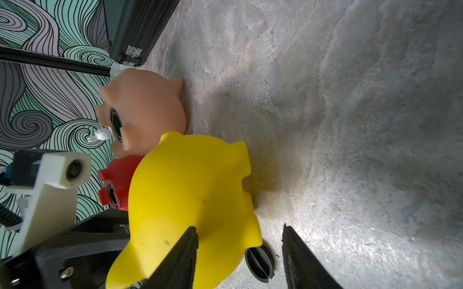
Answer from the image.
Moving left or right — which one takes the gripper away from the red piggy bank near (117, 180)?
Right
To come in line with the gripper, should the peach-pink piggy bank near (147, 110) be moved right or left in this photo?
Right
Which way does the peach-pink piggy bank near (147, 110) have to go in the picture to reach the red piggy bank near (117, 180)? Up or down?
Down
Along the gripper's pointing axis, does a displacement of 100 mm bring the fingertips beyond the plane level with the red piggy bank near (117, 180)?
Nope
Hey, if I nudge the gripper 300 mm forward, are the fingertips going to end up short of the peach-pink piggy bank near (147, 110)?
Nope
